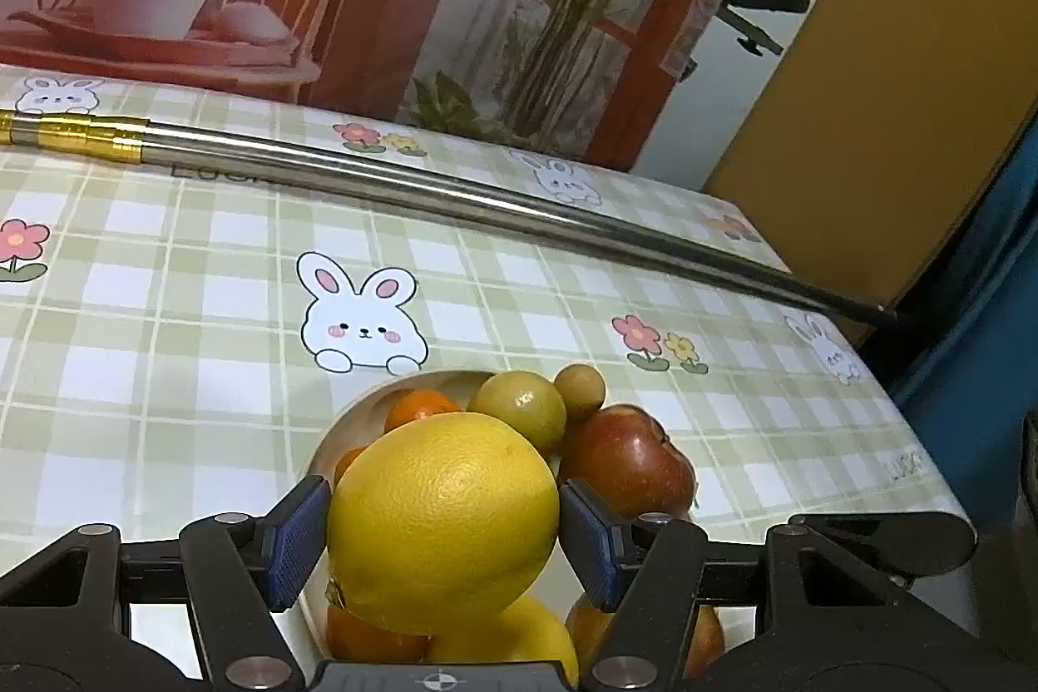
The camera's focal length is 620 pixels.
Suppose the large yellow citrus fruit at (x=445, y=514) doesn't move. Would the red apple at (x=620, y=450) have to travel farther from the camera or closer to the camera to reach it?
closer
Is the large yellow citrus fruit at (x=445, y=514) too wide for the jaws at an opening of 0.03 m? Yes or no?
yes
Horizontal position check: is the large yellow citrus fruit at (x=445, y=514) right or left of the red apple in the image?
left
